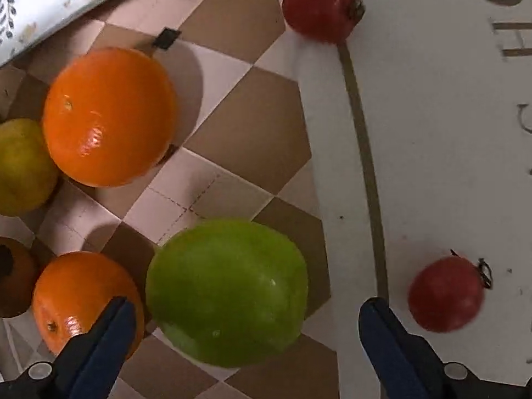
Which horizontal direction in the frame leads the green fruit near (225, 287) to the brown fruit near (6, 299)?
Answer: left
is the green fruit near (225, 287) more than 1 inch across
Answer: Yes
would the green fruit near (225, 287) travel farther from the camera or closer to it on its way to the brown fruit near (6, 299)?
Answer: farther
